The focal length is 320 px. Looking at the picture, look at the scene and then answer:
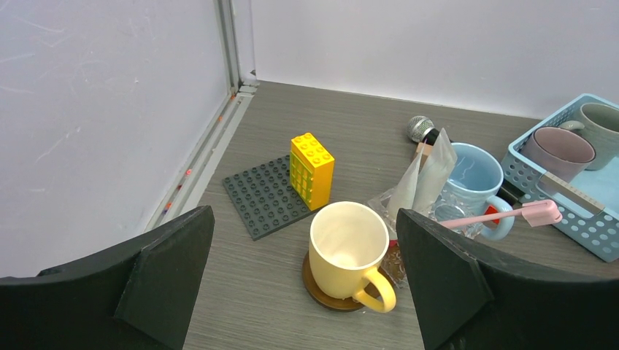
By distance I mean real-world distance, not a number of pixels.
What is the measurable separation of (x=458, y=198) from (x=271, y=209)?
0.855 feet

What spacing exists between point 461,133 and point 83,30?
63.8cm

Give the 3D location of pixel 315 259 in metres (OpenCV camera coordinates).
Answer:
(0.006, 0.086, 0.322)

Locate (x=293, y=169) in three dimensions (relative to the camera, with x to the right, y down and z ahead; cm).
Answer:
(-2.5, -1.0, 47.7)

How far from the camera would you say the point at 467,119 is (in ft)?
2.210

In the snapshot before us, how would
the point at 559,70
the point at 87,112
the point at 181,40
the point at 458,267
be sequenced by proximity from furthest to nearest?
the point at 559,70
the point at 181,40
the point at 87,112
the point at 458,267

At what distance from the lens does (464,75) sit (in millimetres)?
670

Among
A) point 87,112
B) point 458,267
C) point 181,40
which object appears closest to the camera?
point 458,267

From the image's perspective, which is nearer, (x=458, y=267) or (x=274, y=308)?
(x=458, y=267)

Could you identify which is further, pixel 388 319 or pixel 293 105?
pixel 293 105

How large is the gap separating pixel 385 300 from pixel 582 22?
643 millimetres

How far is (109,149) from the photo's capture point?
1.334 ft

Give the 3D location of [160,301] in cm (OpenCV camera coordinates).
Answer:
(-4.6, 3.9, 9.7)

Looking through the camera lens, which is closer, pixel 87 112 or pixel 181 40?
pixel 87 112

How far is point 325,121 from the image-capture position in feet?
2.126

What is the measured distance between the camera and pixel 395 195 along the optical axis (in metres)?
0.359

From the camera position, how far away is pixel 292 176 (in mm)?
491

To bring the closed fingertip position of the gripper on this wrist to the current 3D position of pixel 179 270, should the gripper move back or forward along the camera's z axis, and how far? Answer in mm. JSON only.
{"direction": "back", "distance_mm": 39}

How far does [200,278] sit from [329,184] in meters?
0.337

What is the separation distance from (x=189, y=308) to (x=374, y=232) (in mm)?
254

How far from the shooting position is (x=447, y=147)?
33.0cm

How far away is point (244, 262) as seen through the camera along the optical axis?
1.416ft

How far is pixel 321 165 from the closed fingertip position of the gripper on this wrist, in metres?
0.270

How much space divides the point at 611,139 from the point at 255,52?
69.7 centimetres

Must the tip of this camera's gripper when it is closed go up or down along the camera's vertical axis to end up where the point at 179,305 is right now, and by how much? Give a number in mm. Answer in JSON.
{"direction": "down", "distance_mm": 28}

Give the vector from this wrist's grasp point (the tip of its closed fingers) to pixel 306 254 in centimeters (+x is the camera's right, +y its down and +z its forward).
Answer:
(-0.1, 8.5, 26.6)

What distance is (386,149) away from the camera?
1.962 ft
